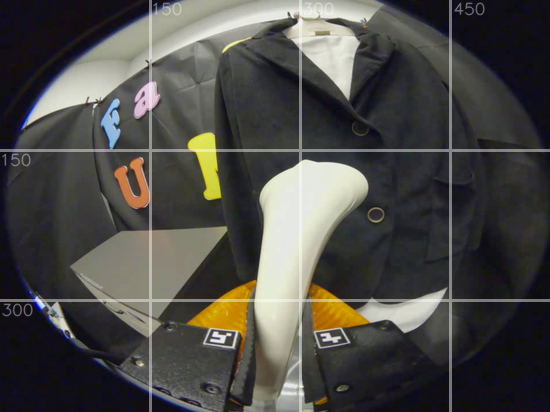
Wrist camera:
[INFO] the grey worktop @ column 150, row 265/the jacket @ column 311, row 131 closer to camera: The jacket.
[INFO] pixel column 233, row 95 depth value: 246 millimetres.
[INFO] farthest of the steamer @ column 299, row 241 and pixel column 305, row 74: Pixel column 305, row 74.
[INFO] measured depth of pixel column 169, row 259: 320 millimetres.
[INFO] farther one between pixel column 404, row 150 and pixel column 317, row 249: Pixel column 404, row 150.
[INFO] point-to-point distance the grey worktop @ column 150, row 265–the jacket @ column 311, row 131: 400 millimetres.
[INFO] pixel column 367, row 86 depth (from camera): 178 millimetres.
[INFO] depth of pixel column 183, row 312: 219 millimetres.
